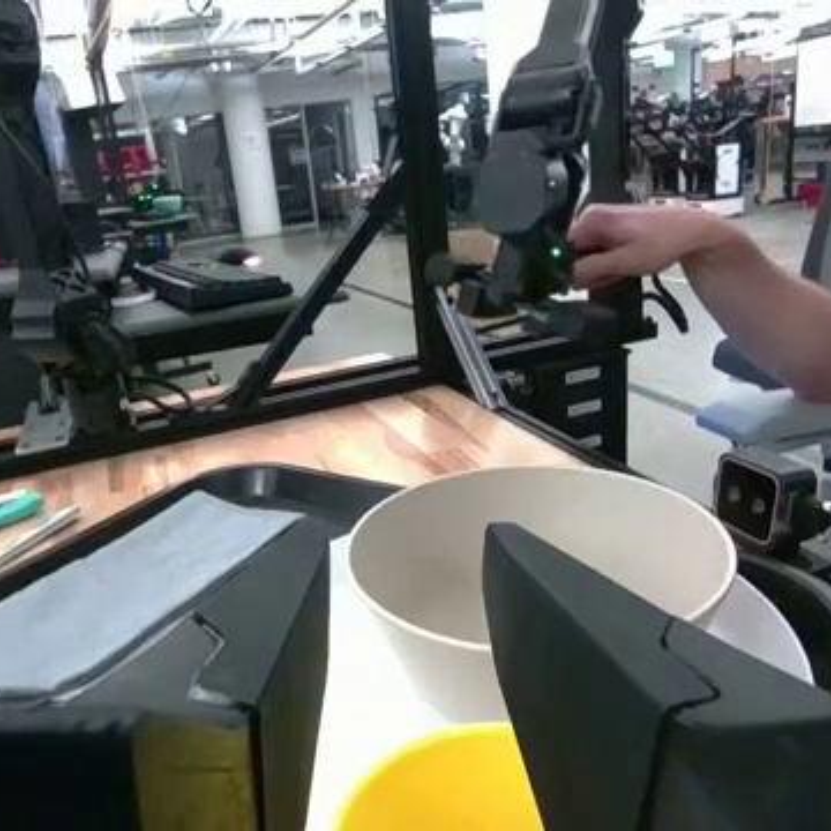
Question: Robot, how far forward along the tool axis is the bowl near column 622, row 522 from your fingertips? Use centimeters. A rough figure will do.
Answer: about 25 cm

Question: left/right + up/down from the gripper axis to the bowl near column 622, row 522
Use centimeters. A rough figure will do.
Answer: right by 14 cm, down by 12 cm

